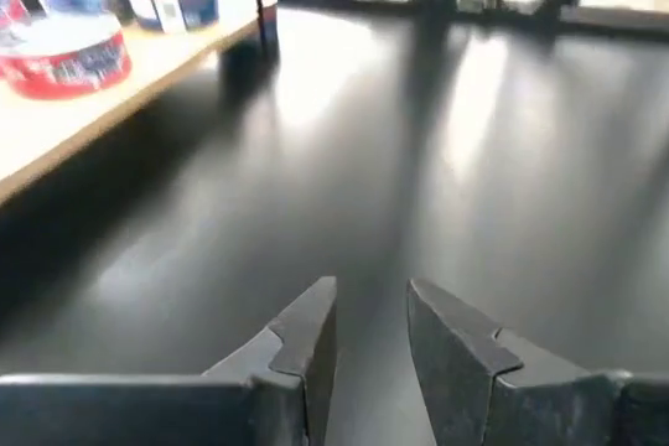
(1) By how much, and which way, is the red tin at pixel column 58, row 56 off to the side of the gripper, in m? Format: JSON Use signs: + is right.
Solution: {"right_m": -0.20}
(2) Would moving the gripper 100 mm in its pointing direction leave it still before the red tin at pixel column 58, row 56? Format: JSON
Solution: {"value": true}
